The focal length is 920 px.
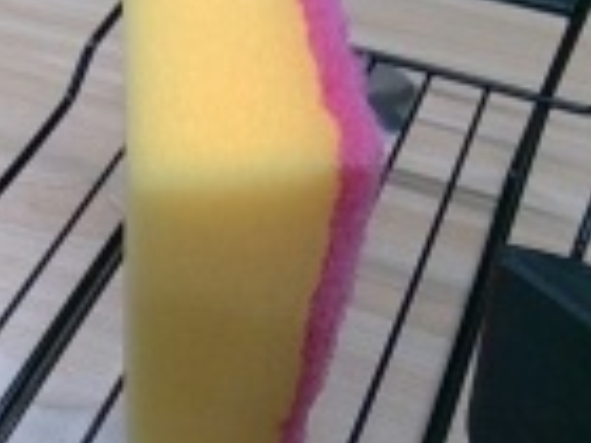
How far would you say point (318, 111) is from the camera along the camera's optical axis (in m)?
0.11

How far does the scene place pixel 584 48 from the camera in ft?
1.24

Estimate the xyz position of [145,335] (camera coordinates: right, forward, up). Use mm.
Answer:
(-22, 130, -16)

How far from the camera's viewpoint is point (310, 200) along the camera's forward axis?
0.11m

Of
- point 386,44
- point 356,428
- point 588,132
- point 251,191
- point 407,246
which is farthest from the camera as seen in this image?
point 386,44

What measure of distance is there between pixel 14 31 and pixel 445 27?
16.9cm

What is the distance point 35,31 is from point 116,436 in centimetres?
18.9

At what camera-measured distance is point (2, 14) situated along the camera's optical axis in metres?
0.37

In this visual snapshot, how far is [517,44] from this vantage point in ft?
1.23

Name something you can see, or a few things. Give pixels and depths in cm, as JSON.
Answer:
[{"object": "sponge", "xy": [238, 213], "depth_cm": 11.3}]

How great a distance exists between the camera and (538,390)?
0.10m

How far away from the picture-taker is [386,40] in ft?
1.22

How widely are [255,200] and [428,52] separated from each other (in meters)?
0.27

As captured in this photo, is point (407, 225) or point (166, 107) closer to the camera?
point (166, 107)

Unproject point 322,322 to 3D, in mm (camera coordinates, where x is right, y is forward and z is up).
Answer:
(3, 128, -14)

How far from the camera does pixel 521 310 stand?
99mm

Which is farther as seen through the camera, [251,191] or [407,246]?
[407,246]

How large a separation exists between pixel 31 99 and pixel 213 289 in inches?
9.18
